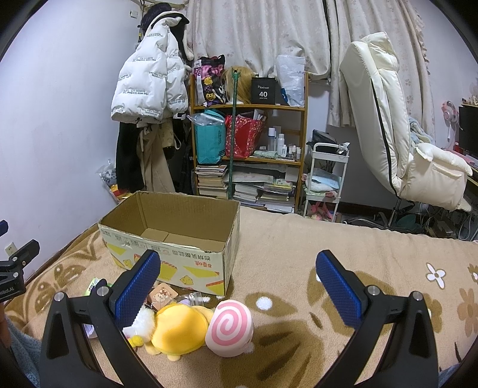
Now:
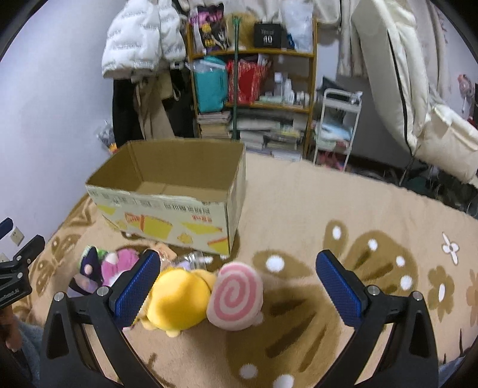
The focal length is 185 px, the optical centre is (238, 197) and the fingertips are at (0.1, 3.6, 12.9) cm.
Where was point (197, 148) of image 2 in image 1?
[198, 204]
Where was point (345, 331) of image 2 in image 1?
[329, 357]
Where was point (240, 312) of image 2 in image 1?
[234, 338]
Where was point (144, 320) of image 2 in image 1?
[148, 345]
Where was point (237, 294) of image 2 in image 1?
[232, 324]
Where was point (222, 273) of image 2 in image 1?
[218, 308]
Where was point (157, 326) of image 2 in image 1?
[160, 349]
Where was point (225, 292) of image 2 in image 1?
[221, 322]
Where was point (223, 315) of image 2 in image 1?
[219, 341]
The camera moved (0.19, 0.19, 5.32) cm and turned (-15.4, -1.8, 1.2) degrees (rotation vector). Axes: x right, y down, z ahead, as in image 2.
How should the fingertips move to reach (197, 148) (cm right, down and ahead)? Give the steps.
Same point in image 1: (198, 204)
Lens distortion: small
Without the rotation = (198, 204) rotated by (15.4, 1.8, -1.2) degrees = (203, 154)
Shift in x = 203 - 197 = 6 px, too small to triangulate
Depth by eye ≈ 31.3 cm
Right of the camera ≈ -7.2 cm
Down from the camera ≈ -8.8 cm
Offset = (right, down, depth) - fingertips = (-7.2, -8.8, 31.3) - (0.1, 3.6, 12.9) = (-7.3, -12.4, 18.4) cm
Between the fingers? no
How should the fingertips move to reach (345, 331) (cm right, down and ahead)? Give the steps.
Same point in image 1: (329, 357)
Lens distortion: too large to triangulate
Depth by eye ≈ 16.3 cm
Right of the camera ≈ 14.2 cm
Down from the camera ≈ 17.6 cm
Offset = (right, down, depth) - fingertips = (14.2, 17.6, 16.3) - (0.1, 3.6, 12.9) = (14.1, 14.0, 3.4) cm
Between the fingers? no
